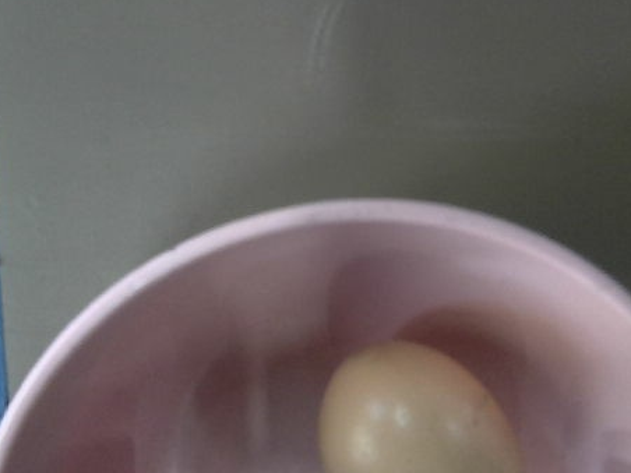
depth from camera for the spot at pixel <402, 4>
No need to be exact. 15 centimetres
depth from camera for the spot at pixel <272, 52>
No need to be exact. 15 centimetres
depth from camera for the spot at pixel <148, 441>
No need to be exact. 14 centimetres
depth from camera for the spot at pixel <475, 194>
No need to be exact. 16 centimetres
